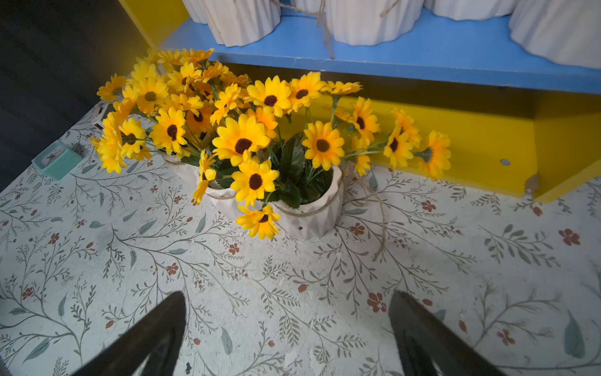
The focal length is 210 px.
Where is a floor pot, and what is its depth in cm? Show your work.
Location: (357, 26)
Endpoints: (326, 22), (414, 22)
Apparent size = 414 − 326 = 88 px
Real size ≈ 8.3 cm
Distance = focal length × real size / apparent size = 210 × 8.3 / 88 = 19.8 cm
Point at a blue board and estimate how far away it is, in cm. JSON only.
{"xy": [454, 51], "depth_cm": 17.9}
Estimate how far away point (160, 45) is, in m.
0.30
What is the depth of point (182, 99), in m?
0.21
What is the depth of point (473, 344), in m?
0.19
